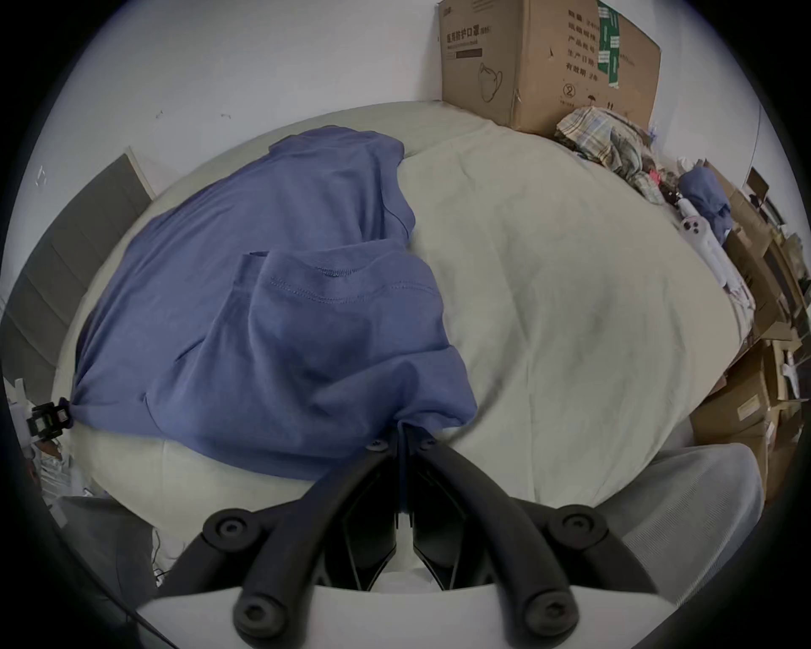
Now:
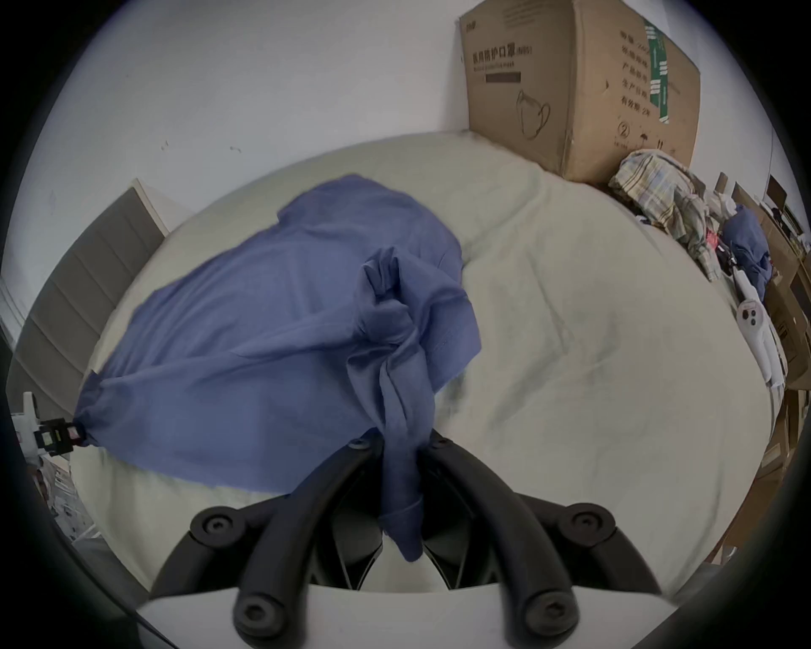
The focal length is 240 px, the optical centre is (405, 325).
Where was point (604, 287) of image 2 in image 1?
[522, 173]
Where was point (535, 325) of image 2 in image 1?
[459, 181]
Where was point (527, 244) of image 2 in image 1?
[462, 152]
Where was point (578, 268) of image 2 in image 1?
[501, 163]
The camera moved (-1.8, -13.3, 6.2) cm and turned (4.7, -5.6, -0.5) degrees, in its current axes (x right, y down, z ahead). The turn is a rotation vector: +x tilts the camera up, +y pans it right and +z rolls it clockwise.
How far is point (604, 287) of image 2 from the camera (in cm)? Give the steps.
Match in image 1: (522, 173)
Lens distortion: too large to triangulate
Depth by eye ≈ 17.6 cm
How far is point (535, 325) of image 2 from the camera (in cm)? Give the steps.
Match in image 1: (459, 181)
Lens distortion: too large to triangulate
Depth by eye ≈ 16.4 cm
